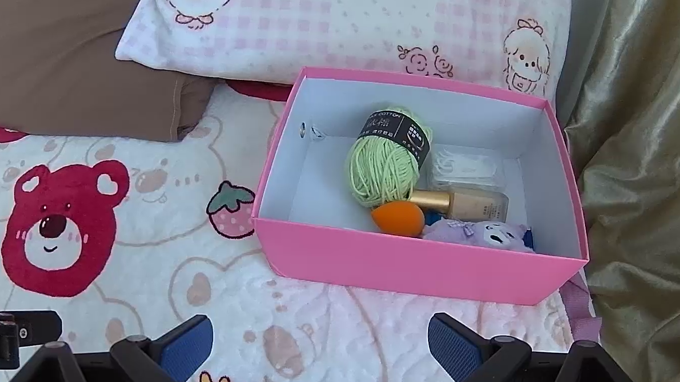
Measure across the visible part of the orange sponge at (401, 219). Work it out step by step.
Actual span ≈ 5.1 cm
Edge pixels: (372, 219), (424, 219)
Span in pixels = 424 − 372 = 52 px
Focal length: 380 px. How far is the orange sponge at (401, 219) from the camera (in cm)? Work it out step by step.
Depth = focal length × actual span / span in pixels = 380 × 5.1 / 52 = 37.3 cm
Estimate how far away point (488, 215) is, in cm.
36.5
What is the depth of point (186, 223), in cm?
42.5
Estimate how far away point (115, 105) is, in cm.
47.1
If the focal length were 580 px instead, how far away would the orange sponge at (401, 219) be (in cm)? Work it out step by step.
Depth = focal length × actual span / span in pixels = 580 × 5.1 / 52 = 56.9 cm
